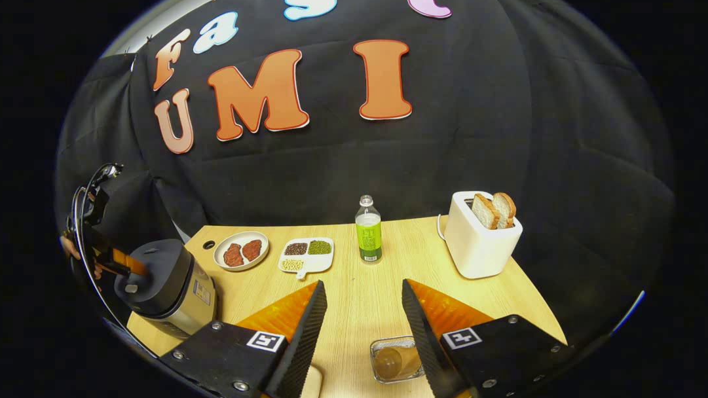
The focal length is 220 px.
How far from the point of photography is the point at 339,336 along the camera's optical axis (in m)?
0.331

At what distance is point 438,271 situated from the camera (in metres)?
0.463

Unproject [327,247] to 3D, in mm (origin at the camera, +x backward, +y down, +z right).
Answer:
(-599, 161, -77)

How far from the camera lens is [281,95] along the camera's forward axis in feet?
1.786

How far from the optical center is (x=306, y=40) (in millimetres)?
452

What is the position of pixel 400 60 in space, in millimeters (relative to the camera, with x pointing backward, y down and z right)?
(-484, -465, 135)

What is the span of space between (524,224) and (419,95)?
695 millimetres

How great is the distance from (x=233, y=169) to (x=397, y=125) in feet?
1.970

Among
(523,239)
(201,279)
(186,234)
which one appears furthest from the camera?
(186,234)

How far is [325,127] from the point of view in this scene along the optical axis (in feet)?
1.974

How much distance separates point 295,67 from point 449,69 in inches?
18.83

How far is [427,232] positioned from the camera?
623 mm

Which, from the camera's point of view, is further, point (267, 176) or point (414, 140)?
point (267, 176)

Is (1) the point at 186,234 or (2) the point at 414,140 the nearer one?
(2) the point at 414,140

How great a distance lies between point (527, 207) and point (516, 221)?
16.63 inches

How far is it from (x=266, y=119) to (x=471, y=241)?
68.5 centimetres

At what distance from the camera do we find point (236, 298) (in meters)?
0.426

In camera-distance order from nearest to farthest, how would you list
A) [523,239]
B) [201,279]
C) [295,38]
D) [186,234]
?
1. [201,279]
2. [295,38]
3. [523,239]
4. [186,234]

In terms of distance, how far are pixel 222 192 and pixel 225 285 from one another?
1.416ft

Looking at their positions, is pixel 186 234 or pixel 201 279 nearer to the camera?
pixel 201 279

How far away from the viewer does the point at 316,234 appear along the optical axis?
69.3 cm

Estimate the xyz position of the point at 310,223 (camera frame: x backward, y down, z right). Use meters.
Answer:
(-0.785, 0.107, -0.165)

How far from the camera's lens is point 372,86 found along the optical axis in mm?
530
